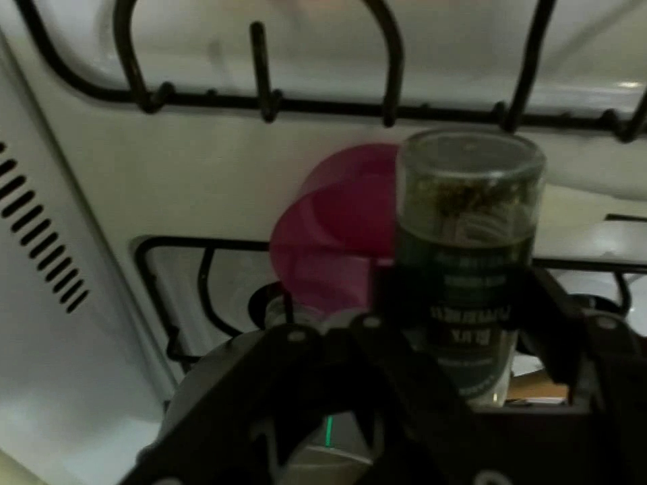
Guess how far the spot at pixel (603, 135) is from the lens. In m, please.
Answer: 0.269 m.
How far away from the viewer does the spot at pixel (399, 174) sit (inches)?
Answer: Approximately 5.8 in.
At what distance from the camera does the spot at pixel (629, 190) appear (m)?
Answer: That's 0.298 m.
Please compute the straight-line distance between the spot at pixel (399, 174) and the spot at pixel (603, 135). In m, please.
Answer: 0.188 m or so.
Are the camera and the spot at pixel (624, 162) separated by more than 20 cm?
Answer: Yes
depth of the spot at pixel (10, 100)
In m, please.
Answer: Roughly 0.272 m.
